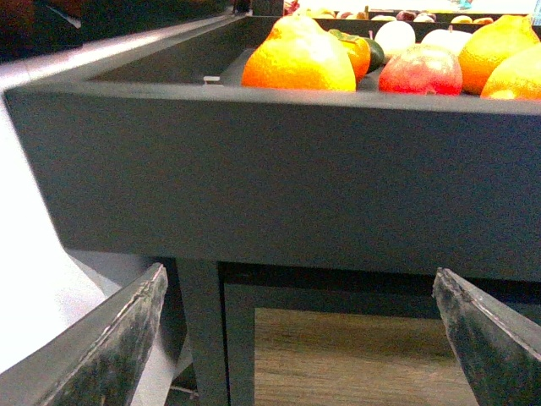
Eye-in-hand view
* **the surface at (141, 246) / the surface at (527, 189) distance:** 19.1 cm.
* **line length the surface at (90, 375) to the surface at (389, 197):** 13.7 cm.
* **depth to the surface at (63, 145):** 15.1 cm.
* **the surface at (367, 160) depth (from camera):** 15.0 cm.
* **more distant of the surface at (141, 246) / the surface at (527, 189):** The surface at (141, 246).
